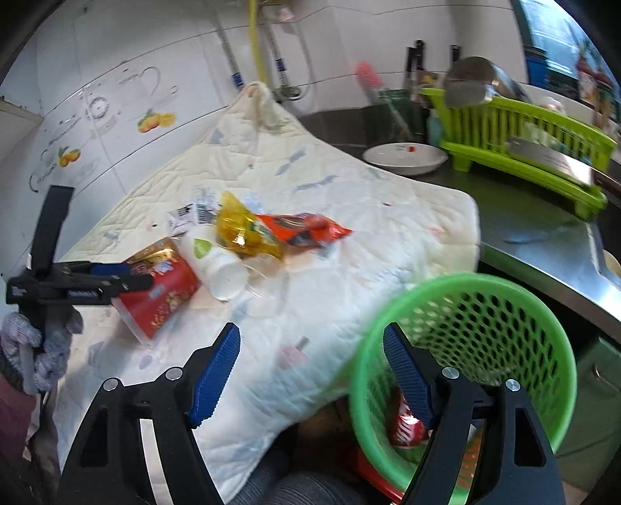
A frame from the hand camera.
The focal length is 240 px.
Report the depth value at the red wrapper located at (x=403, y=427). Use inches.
Around 11.1 in.
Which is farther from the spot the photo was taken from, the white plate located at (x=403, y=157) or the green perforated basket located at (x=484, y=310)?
It would be the white plate.
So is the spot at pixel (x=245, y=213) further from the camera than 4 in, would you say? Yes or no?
Yes.
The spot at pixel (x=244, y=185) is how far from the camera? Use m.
Maybe 0.499 m.
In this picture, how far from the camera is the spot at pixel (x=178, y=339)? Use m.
About 0.247 m from the camera.
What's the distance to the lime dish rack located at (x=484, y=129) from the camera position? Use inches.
Around 11.9 in.
